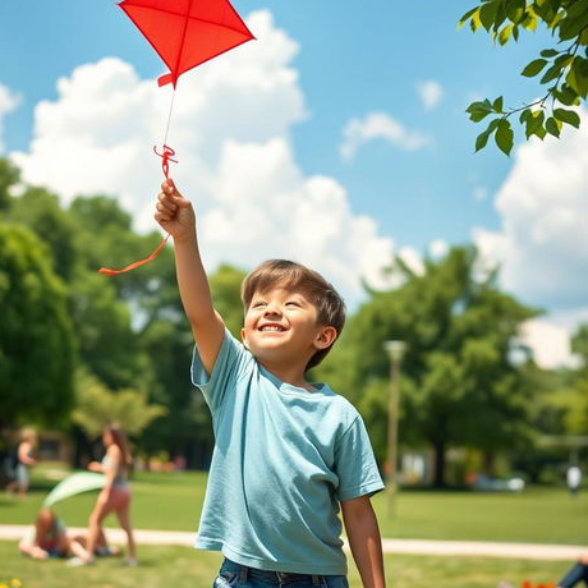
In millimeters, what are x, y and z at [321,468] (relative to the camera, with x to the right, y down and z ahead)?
(90, 572, 3200)

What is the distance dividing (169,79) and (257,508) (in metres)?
1.59

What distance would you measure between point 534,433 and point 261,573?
55.3m

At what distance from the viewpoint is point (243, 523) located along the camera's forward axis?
3155mm

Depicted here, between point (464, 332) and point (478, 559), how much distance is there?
43515 mm

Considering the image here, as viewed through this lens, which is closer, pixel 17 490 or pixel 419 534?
pixel 419 534

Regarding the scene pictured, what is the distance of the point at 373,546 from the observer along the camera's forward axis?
3220mm

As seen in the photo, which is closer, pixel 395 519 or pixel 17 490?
pixel 395 519

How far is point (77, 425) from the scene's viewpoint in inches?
2414

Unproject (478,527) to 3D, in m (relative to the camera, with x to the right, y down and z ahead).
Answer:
(4.33, 5.47, 23.00)

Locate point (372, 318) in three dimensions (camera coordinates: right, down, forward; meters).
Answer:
(4.62, 1.47, 57.56)

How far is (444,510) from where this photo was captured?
102 ft

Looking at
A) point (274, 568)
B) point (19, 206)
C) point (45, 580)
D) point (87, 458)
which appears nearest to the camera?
point (274, 568)

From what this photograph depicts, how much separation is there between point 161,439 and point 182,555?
55723 millimetres

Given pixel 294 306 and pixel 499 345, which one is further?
pixel 499 345

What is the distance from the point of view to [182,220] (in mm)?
3153

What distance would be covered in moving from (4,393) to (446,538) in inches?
893

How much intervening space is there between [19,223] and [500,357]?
28.4 meters

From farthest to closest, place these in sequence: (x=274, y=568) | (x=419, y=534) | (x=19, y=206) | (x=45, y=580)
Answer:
(x=19, y=206) → (x=419, y=534) → (x=45, y=580) → (x=274, y=568)

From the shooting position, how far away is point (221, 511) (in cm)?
324

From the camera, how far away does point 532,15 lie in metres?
4.50

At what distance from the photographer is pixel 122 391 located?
57.9m

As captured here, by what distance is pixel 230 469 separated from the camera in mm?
3235
